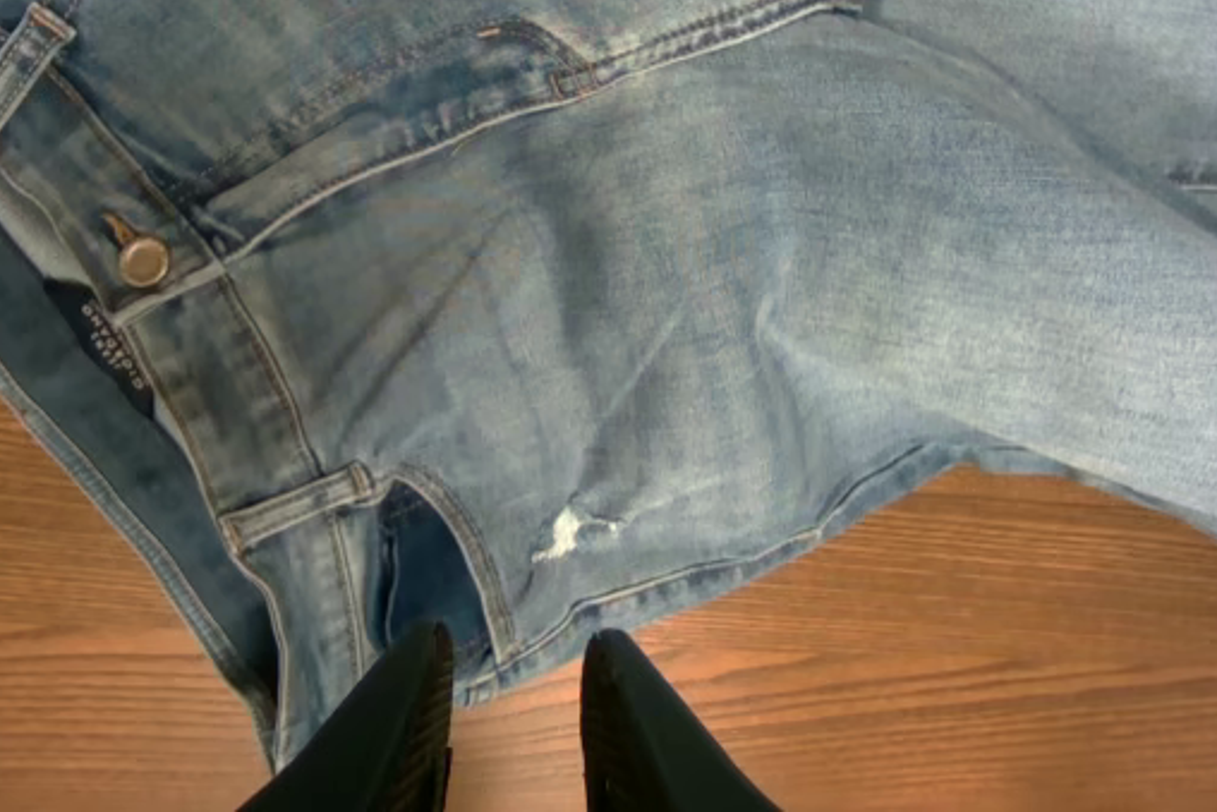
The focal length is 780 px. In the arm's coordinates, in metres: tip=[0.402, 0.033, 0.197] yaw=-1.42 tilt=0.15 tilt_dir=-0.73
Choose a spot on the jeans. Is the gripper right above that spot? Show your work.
Jeans: pixel (489, 271)
Where the gripper would land: (456, 280)
Offset right in the image: about 0.011 m
Offset up in the image: about 0.002 m
Image right, in the arm's axes = (cos(yaw), sin(yaw)) = (cos(-1.42), sin(-1.42)) = (0.150, -0.989)
Image up, in the arm's axes = (-sin(yaw), cos(yaw)) = (0.989, 0.150)
Move = offset right * image right + offset up * image up = 0.011 * (0.150, -0.989) + 0.002 * (0.989, 0.150) = (0.004, -0.011) m
Goal = tip + move = (0.402, 0.033) + (0.004, -0.011) = (0.406, 0.022) m
Distance to move = sqrt(0.004^2 + (-0.011)^2) = 0.012 m
Lined up (within 0.02 m)? 0.012 < 0.02, so yes
